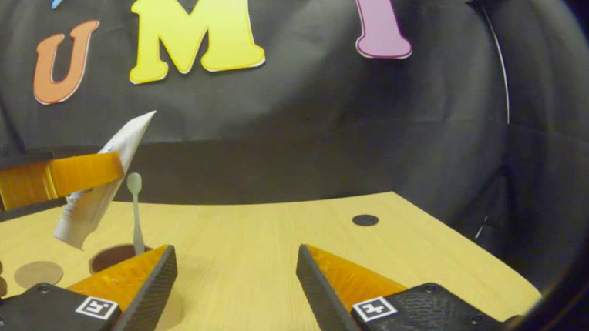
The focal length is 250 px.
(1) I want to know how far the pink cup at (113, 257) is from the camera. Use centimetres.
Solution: About 17.9 centimetres
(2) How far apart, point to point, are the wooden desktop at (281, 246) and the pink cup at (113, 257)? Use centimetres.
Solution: About 25.4 centimetres
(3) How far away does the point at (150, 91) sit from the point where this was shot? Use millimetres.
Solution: About 493 millimetres
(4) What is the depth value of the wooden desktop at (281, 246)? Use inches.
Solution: About 14.9 inches
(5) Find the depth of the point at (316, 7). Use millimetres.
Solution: About 464 millimetres
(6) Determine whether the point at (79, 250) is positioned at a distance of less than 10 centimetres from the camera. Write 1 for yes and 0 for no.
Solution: 0
